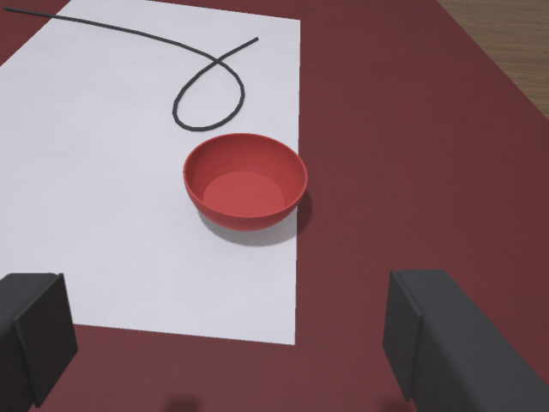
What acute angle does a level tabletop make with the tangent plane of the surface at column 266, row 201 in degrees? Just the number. 0
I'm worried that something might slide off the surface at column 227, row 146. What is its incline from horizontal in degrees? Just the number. 76
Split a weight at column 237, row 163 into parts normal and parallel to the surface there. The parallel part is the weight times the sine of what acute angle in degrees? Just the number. 55
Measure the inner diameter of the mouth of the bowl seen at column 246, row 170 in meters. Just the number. 0.078
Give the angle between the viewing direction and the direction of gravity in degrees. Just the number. 43
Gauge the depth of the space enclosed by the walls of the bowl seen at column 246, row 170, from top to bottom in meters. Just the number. 0.026
